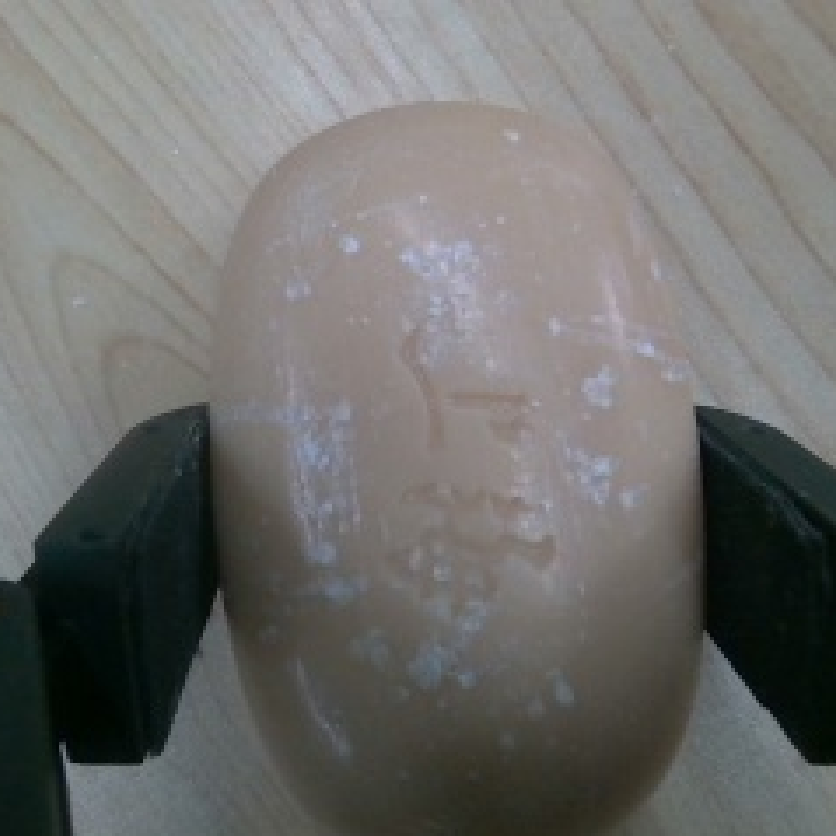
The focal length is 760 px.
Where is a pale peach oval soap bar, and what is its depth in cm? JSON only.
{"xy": [456, 431], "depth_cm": 6.9}
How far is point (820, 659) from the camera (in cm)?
6.7
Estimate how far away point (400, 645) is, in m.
0.068
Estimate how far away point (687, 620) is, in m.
0.075
